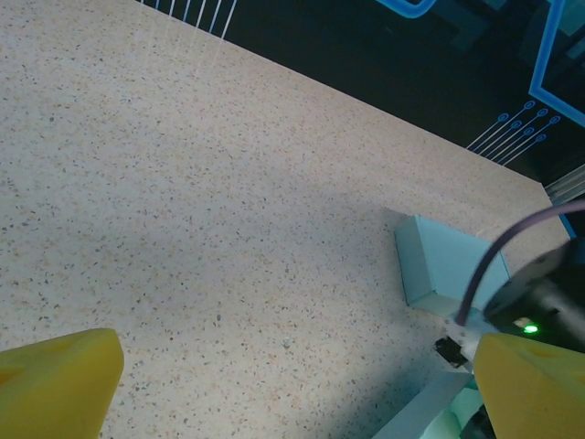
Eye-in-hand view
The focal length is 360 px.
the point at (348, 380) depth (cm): 32.0
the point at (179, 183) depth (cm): 34.6
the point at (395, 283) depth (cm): 41.3
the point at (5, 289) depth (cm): 23.8
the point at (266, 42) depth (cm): 51.9
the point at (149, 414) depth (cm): 23.9
